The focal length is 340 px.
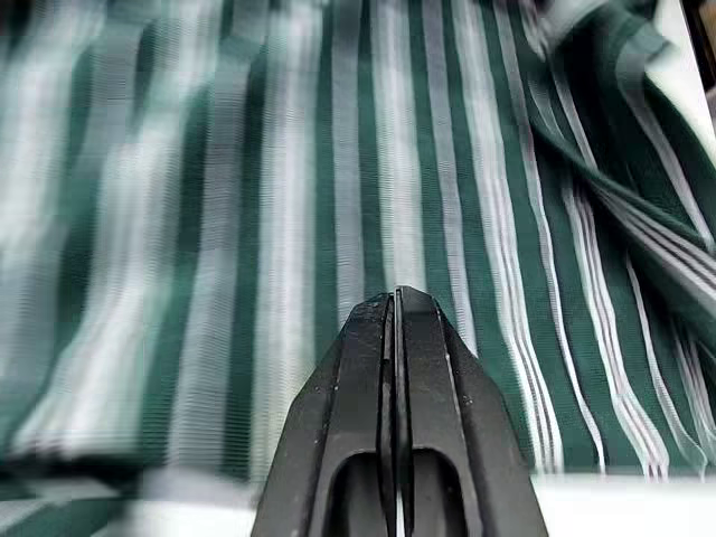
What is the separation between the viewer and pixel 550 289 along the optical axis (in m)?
0.132

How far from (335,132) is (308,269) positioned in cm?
5.8

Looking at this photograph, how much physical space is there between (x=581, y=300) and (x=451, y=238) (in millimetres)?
57

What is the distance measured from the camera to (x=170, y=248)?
0.111 metres

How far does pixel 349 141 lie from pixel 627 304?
0.423 ft

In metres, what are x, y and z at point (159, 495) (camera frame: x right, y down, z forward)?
(-0.064, 0.064, 0.104)

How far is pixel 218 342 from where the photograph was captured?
100 millimetres

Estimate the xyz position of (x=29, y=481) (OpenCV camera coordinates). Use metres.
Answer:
(-0.108, 0.062, 0.106)

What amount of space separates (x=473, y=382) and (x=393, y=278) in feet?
0.205

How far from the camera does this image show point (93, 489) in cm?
10.5

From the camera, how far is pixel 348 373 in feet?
0.207

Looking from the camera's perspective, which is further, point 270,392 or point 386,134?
point 386,134

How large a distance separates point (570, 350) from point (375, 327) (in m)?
0.094

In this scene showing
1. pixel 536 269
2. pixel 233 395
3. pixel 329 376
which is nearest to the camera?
pixel 329 376

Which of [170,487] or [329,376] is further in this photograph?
[170,487]

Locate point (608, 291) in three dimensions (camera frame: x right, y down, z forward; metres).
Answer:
(0.096, 0.002, 0.136)

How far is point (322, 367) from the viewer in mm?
66

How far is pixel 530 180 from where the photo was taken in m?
0.145

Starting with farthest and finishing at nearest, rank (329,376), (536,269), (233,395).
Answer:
(536,269), (233,395), (329,376)

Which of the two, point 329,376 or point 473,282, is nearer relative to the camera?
point 329,376

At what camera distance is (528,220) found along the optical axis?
138 mm

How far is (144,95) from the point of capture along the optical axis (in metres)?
0.124

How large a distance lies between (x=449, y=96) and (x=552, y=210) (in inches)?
2.68
